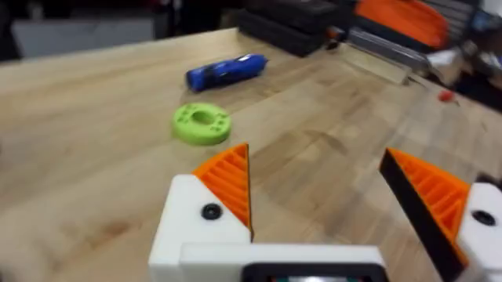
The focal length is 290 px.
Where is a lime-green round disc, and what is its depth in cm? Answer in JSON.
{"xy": [201, 124], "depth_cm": 46.5}
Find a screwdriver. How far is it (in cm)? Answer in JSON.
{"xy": [226, 71], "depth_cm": 56.0}
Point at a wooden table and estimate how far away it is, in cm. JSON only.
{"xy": [86, 157], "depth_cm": 36.3}
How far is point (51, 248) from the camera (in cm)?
26.7
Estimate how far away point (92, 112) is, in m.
0.432
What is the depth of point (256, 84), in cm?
61.8
